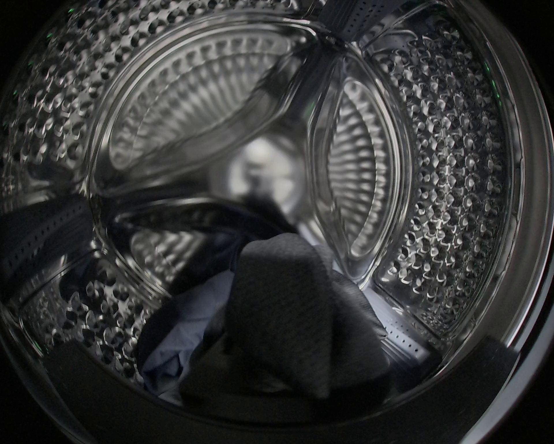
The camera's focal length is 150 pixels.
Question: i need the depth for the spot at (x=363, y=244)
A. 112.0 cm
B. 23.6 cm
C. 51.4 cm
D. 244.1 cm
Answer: B

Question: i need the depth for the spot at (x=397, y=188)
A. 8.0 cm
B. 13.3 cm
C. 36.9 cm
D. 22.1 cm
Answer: D

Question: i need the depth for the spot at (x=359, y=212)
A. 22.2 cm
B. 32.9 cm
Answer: A

